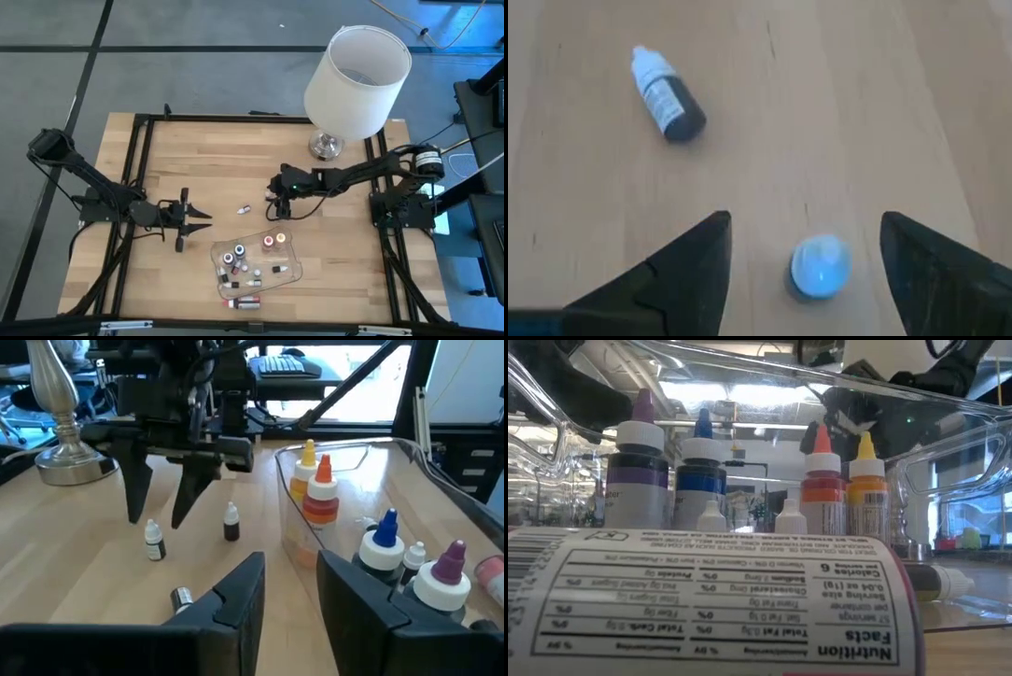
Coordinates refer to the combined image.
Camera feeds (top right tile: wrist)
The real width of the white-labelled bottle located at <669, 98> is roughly 1.7 centimeters.
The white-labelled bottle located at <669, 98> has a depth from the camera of 15.8 centimeters.
